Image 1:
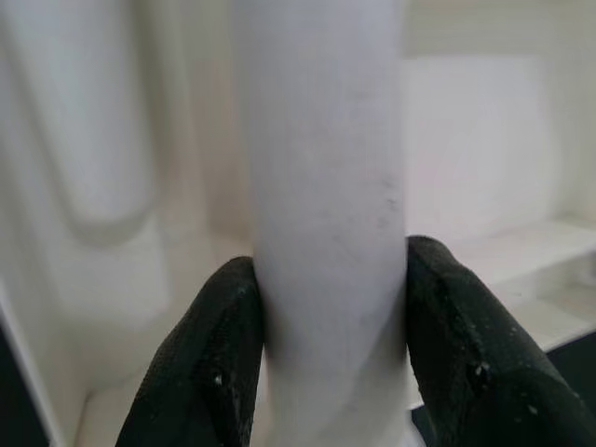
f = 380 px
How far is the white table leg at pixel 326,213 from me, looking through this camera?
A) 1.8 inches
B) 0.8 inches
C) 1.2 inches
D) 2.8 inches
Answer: D)
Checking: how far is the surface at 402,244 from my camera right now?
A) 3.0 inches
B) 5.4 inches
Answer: A)
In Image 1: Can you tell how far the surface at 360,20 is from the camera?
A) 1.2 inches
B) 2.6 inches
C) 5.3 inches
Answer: B)
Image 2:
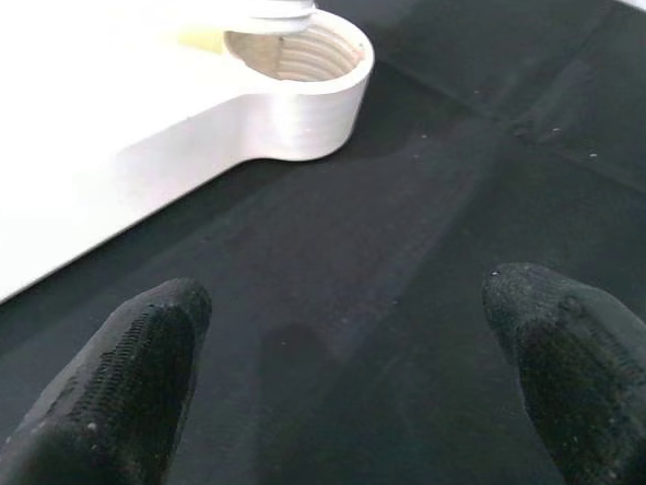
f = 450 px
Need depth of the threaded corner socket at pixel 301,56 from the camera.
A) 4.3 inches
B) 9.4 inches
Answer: B)
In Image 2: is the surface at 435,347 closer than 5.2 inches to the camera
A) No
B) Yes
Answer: A)
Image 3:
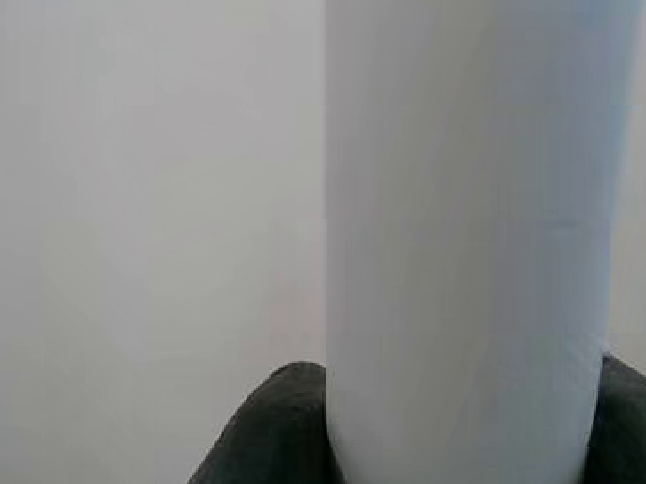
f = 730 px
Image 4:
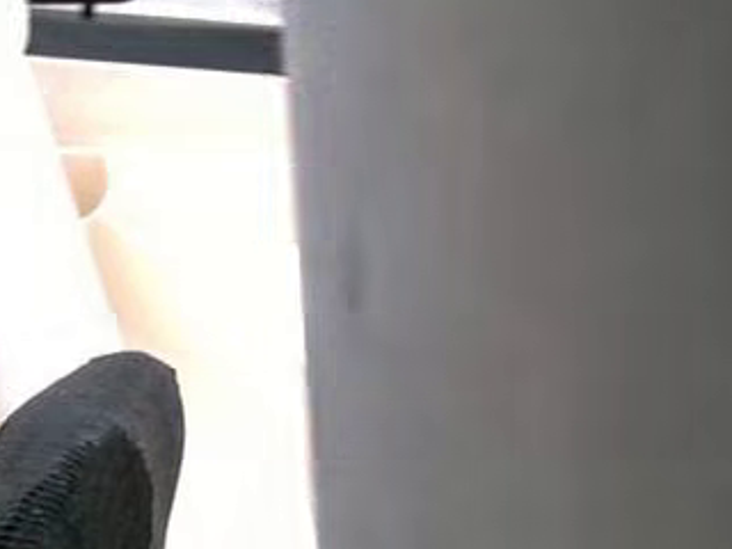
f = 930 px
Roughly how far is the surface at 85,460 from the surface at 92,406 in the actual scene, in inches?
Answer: 0.4 inches
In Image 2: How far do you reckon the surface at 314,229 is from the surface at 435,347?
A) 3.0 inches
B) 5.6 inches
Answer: A)
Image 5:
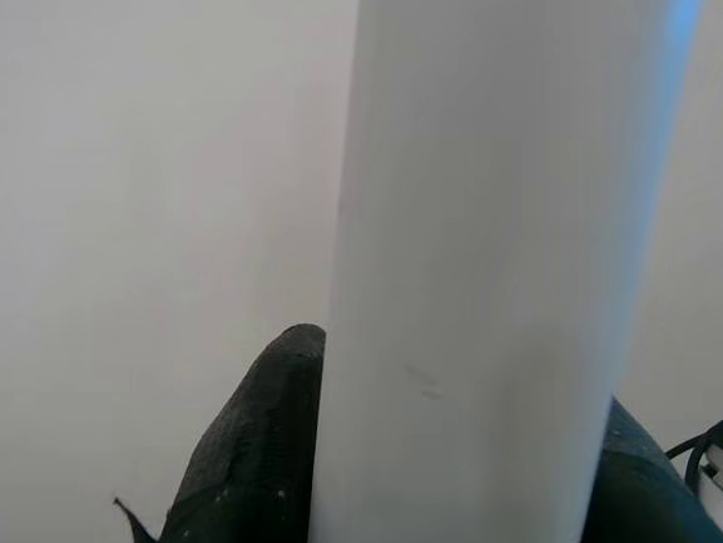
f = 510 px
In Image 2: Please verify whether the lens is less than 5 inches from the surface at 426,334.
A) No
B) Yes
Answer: A)
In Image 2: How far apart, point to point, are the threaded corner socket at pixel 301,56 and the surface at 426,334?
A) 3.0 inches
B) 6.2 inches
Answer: B)
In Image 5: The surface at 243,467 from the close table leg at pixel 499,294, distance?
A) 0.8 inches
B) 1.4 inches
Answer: B)
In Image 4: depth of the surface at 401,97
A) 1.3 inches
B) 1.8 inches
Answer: B)
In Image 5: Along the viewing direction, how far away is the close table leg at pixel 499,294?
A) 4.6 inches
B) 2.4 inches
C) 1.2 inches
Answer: B)
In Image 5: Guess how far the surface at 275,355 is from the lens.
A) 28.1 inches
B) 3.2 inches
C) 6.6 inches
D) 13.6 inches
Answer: B)
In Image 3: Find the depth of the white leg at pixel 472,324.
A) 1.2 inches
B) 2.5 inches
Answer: B)
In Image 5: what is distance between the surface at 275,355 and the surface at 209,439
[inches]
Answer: 0.7 inches
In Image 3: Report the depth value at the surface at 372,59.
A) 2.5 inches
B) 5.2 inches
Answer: A)
